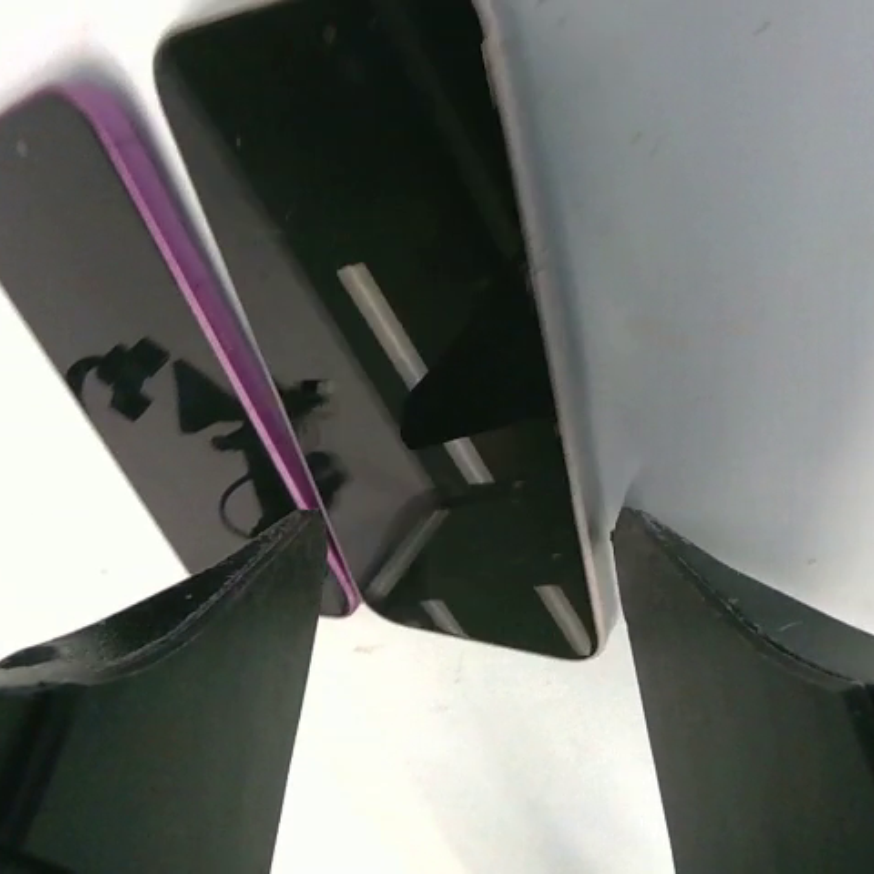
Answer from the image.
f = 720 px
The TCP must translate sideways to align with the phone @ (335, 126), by 0.023m left.
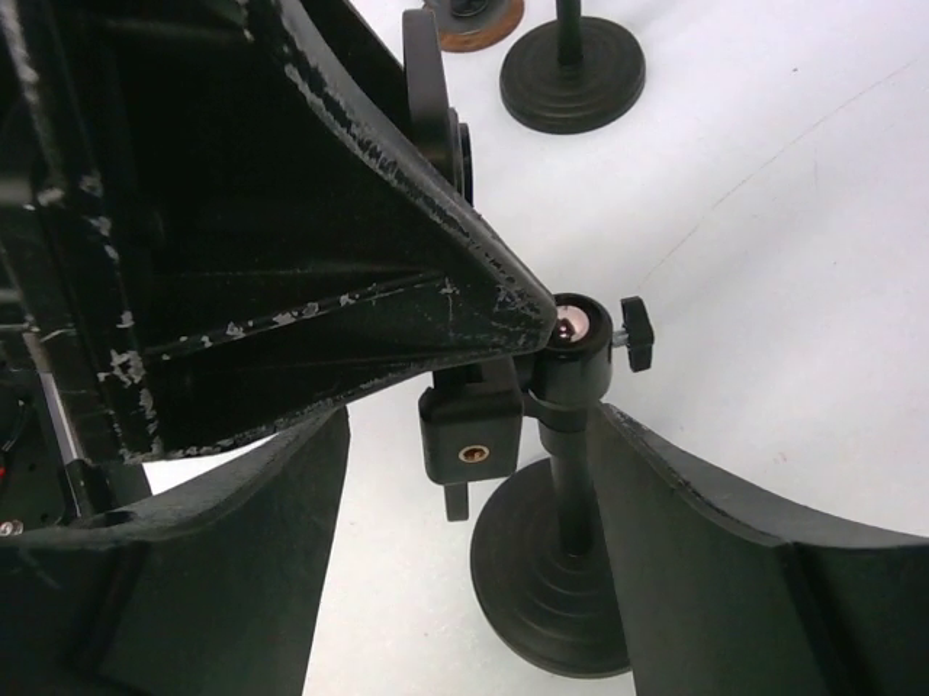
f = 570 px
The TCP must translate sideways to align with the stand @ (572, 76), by 0.078m right.
